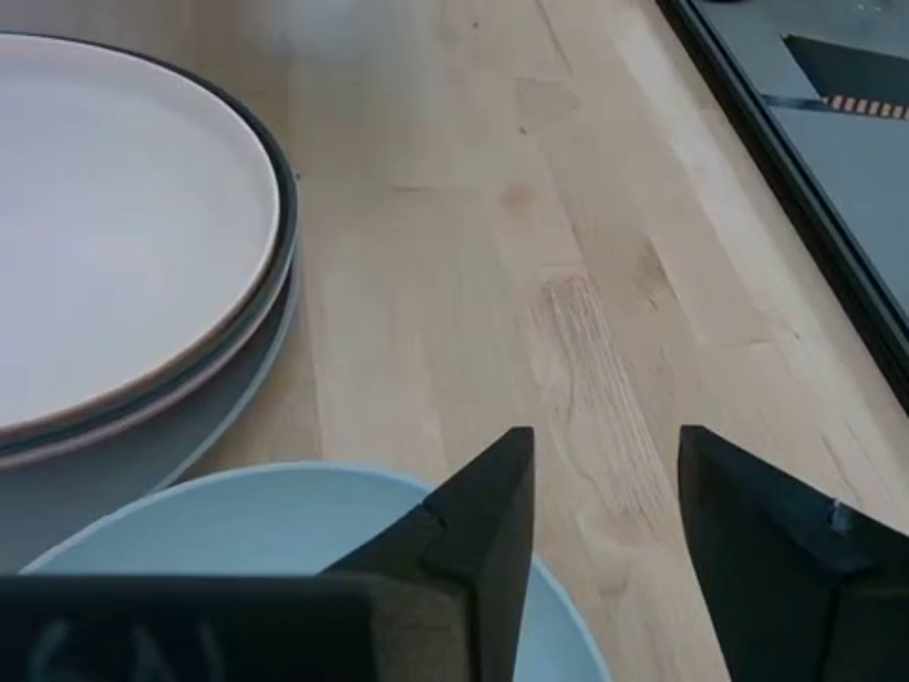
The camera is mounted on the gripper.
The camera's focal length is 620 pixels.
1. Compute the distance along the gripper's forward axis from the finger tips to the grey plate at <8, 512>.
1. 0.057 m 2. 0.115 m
1
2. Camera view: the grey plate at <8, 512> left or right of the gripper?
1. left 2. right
1
